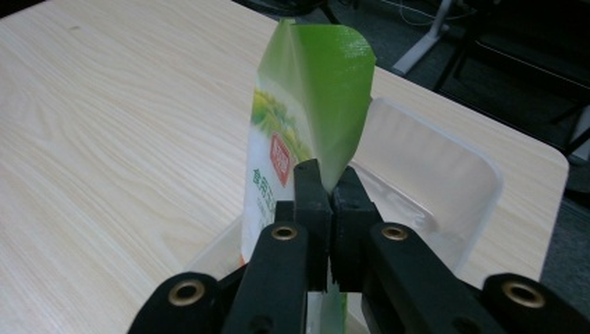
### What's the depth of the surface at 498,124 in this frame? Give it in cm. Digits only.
38.6

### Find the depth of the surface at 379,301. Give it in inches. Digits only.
2.8

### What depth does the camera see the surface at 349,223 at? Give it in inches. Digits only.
3.1

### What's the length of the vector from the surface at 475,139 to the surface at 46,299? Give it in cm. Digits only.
47.4

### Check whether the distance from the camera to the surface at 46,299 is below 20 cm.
Nope

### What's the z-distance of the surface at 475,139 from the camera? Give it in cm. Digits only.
37.0

